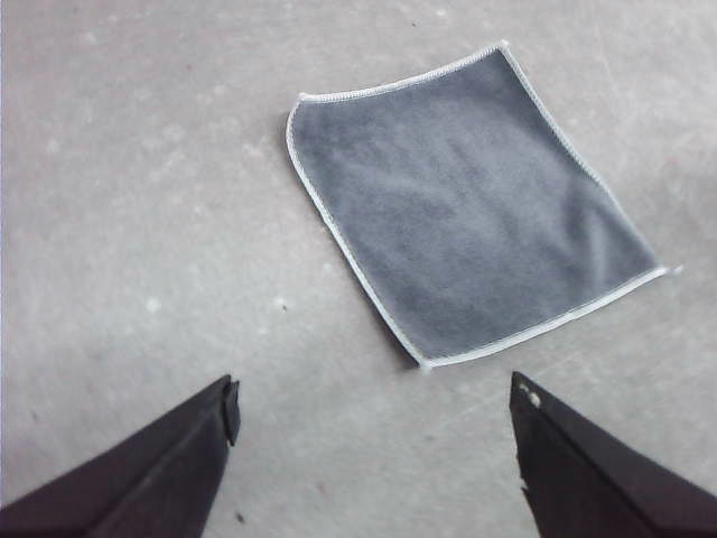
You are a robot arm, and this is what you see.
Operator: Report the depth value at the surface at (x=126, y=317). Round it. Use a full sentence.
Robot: Relative to the camera, the surface at (x=126, y=317) sits at a depth of 31 centimeters.
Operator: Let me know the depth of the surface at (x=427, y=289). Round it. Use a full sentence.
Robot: Measured from the camera, the surface at (x=427, y=289) is 35 centimeters away.
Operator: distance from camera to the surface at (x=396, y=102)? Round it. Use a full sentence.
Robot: The surface at (x=396, y=102) appears at a camera distance of 45 centimeters.
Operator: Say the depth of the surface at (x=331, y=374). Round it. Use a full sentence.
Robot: Along the camera's viewing axis, the surface at (x=331, y=374) is 31 centimeters out.
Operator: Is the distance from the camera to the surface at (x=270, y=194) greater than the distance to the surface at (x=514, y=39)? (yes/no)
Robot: No
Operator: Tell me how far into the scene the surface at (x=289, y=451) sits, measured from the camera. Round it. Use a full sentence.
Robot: The picture puts the surface at (x=289, y=451) at a depth of 29 centimeters.
